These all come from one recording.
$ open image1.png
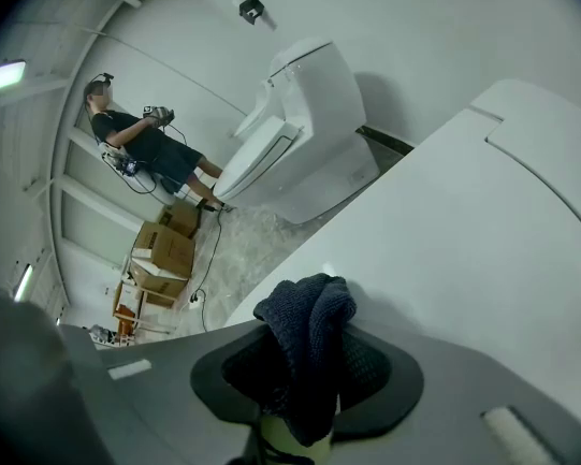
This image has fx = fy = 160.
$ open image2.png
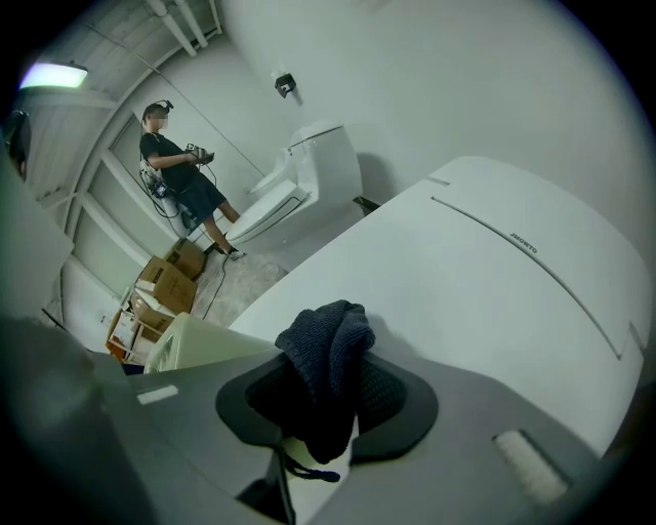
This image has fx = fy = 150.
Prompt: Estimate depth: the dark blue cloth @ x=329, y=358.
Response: 83 mm

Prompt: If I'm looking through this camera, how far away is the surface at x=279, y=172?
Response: 1341 mm

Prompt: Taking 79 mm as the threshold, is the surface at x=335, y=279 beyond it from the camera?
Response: yes

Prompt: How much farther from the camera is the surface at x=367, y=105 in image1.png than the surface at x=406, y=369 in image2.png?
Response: 566 mm

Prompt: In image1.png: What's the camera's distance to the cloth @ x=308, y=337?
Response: 82 mm

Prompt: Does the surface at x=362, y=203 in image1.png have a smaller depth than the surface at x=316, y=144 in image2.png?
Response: yes

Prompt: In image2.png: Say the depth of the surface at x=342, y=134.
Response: 484 mm

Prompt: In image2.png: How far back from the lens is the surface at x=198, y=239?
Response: 2111 mm

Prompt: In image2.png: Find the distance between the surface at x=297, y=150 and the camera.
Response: 649 mm

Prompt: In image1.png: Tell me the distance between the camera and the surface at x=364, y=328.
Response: 78 mm

